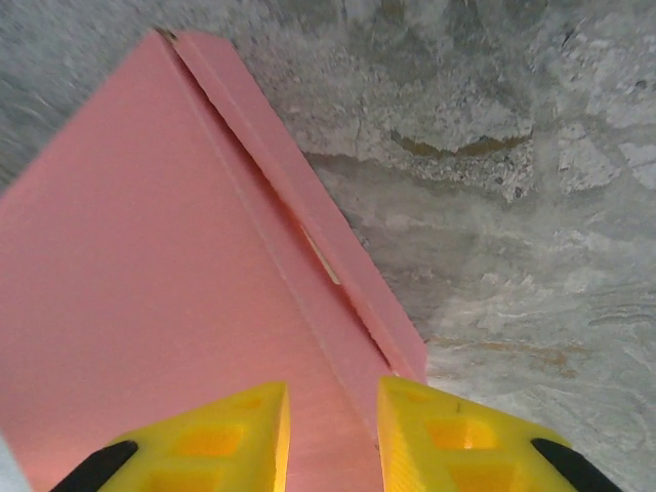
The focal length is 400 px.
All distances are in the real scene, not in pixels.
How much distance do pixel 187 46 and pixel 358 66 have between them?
49 mm

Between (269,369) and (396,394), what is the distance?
0.178 feet

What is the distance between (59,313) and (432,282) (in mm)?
146

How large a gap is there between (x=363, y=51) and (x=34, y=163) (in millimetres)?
118

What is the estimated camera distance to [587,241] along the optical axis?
121 mm

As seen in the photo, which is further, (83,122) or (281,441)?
(83,122)

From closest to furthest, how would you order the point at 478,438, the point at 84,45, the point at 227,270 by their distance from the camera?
1. the point at 478,438
2. the point at 227,270
3. the point at 84,45

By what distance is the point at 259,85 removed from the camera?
13.1cm

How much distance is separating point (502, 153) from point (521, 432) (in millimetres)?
81

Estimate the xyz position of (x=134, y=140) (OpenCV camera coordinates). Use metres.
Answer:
(-0.058, -0.032, 0.119)

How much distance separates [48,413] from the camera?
17.9 cm

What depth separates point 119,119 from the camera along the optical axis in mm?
118

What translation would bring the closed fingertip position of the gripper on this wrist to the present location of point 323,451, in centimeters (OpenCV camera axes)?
(-0.3, 3.2, 3.8)

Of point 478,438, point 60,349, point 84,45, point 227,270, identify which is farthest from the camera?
point 60,349

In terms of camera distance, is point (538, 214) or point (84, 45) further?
point (84, 45)

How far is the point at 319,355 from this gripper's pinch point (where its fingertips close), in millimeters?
21

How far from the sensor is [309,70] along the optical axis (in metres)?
0.124

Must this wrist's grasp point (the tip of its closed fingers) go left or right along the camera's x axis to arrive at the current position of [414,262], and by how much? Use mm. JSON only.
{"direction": "right", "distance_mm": 29}

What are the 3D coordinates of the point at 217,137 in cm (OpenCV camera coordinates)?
(-3.1, -3.0, 11.0)

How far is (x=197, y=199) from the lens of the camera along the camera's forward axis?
0.386ft

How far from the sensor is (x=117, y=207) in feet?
0.431

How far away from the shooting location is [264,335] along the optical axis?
119 millimetres

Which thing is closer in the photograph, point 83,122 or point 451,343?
point 83,122

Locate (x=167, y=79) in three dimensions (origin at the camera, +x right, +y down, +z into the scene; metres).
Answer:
(-0.044, -0.046, 0.108)

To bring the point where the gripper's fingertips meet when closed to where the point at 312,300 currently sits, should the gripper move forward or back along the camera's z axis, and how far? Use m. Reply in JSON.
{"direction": "forward", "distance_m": 0.020}

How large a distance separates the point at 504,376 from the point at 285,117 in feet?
0.404

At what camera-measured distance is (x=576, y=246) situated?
0.123m
